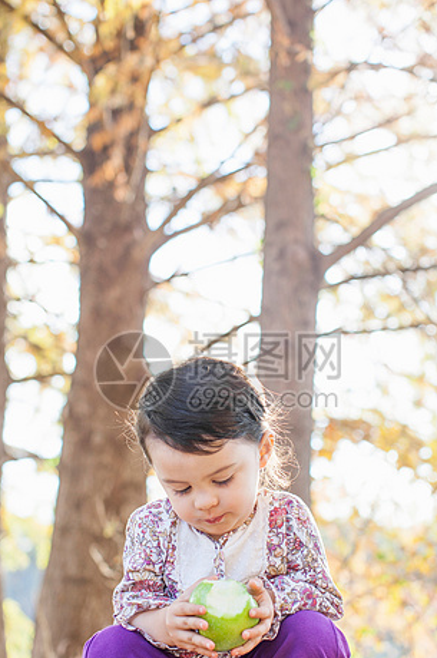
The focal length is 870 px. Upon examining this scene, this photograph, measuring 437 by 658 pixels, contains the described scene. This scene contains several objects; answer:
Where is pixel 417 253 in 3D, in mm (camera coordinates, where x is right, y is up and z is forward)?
(1621, 616, 7144)

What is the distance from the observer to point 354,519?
7.20m

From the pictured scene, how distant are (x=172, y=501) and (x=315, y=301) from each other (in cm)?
233

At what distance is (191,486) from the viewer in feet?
7.30

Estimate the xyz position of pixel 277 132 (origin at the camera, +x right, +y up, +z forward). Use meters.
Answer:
(0.32, 1.06, 4.78)

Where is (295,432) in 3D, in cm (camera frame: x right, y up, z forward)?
(38, -50, 423)

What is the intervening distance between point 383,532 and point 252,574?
18.6 feet

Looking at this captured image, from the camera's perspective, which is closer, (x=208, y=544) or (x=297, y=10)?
(x=208, y=544)

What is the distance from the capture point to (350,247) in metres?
4.33

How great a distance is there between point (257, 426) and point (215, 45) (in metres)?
5.20

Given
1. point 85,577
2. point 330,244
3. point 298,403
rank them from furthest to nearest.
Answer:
point 330,244 → point 85,577 → point 298,403

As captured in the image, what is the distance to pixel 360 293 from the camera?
7.27m

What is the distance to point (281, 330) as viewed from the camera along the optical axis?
14.2 ft

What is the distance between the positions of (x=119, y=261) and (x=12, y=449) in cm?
339

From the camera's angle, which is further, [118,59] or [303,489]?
[118,59]

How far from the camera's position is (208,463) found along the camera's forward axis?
2183 millimetres

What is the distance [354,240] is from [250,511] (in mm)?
2255

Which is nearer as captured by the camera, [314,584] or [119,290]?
[314,584]

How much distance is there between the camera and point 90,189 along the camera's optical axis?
6.86 m

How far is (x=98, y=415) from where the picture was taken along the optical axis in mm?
6523

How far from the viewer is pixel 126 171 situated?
7050mm

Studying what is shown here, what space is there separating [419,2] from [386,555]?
412 centimetres

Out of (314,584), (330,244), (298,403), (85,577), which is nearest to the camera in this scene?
(314,584)
